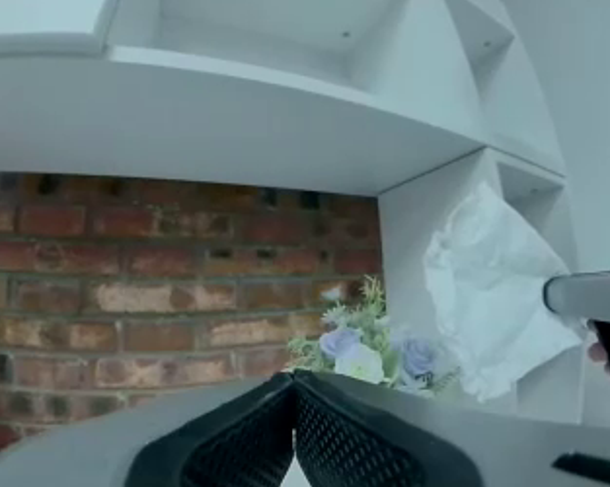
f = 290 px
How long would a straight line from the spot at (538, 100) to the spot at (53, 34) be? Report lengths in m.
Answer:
0.715m.
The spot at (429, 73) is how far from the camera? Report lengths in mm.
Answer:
377mm.
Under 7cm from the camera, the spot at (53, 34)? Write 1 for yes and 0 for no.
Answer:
0
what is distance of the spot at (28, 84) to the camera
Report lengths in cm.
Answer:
15.2cm.
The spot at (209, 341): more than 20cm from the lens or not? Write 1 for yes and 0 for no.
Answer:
1
